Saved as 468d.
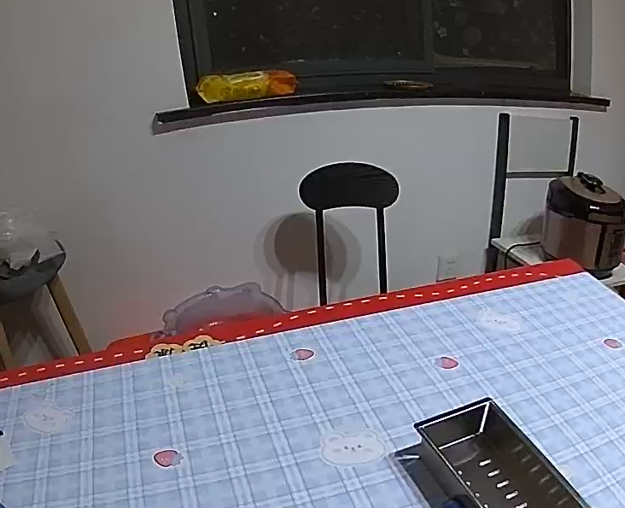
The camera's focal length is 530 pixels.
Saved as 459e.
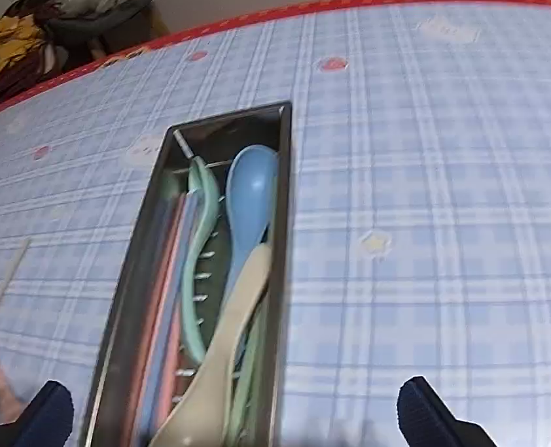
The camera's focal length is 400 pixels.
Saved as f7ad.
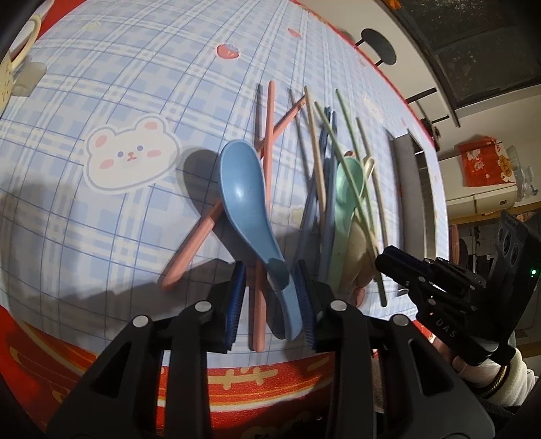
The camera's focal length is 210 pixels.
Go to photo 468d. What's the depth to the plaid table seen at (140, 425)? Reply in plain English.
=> The plaid table seen at (140, 425) appears at a camera distance of 53.5 cm.
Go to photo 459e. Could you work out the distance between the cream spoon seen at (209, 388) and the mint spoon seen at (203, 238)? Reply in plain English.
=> The mint spoon seen at (203, 238) lies at a distance from the cream spoon seen at (209, 388) of about 9.4 cm.
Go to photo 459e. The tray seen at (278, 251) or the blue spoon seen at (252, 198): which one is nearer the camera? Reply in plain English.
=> Weighing the tray seen at (278, 251) against the blue spoon seen at (252, 198) for camera distance, the nearer is the tray.
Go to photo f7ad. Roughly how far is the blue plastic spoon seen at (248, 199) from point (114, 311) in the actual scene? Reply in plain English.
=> The vector from the blue plastic spoon seen at (248, 199) to point (114, 311) has a length of 11.0 cm.
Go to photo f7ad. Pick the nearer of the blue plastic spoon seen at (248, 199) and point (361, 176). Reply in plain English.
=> When the blue plastic spoon seen at (248, 199) and point (361, 176) are compared by distance to the camera, the closer is the blue plastic spoon seen at (248, 199).
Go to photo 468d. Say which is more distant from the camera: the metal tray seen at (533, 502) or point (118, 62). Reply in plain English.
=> Out of the metal tray seen at (533, 502) and point (118, 62), the one further from the camera is point (118, 62).
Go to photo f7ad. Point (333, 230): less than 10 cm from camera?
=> nope
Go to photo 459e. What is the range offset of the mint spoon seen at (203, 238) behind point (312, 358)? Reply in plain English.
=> Along the viewing axis, the mint spoon seen at (203, 238) lies beyond point (312, 358) by 4.3 cm.
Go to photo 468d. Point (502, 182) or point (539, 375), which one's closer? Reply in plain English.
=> Between point (502, 182) and point (539, 375), the nearer to the camera turns out to be point (539, 375).
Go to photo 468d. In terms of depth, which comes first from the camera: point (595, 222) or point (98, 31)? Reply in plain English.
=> Of point (595, 222) and point (98, 31), the camera is closer to point (98, 31).
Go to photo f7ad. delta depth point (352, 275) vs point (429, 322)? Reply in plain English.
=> Depth-wise, point (352, 275) exceeds point (429, 322) by 7.0 cm.
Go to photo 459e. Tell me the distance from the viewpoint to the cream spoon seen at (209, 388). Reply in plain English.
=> Seen from the camera, the cream spoon seen at (209, 388) lies at a depth of 18.3 cm.
